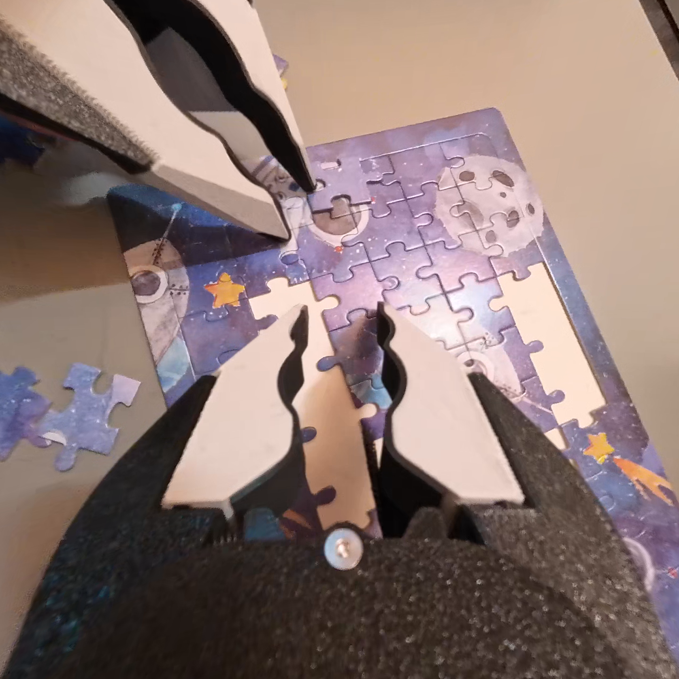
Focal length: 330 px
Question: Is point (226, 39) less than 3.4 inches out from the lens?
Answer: no

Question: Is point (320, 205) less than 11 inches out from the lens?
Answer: yes

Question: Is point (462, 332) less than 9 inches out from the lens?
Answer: yes

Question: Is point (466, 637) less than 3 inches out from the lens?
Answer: yes

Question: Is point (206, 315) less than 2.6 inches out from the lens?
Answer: no

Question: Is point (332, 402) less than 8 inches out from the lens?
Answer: yes

